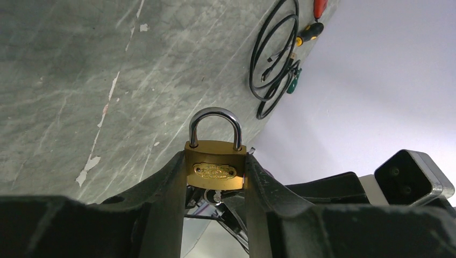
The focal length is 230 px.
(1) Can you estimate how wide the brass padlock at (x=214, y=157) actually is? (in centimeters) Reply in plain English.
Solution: In reality, the brass padlock at (x=214, y=157) is 3.6 cm wide.
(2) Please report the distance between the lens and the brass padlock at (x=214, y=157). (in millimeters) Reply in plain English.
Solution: The z-distance from the camera to the brass padlock at (x=214, y=157) is 134 mm.
